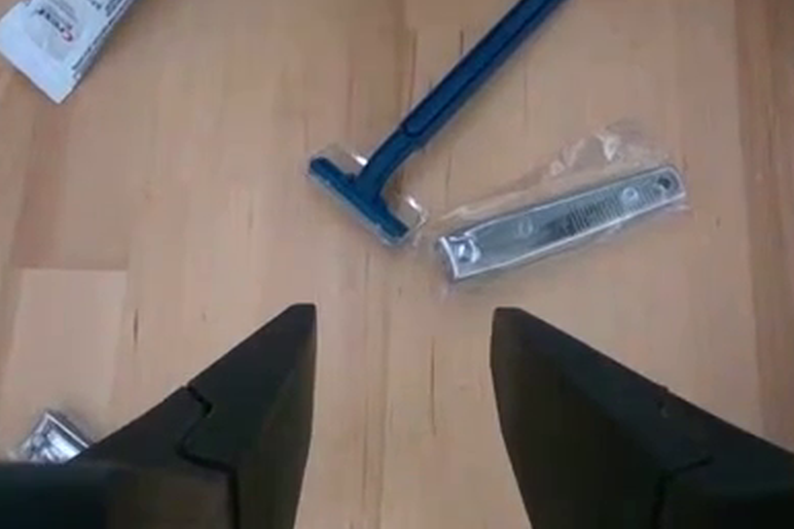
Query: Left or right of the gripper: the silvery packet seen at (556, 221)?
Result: Right.
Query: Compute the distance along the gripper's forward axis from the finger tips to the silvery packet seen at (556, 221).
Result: 4 in.
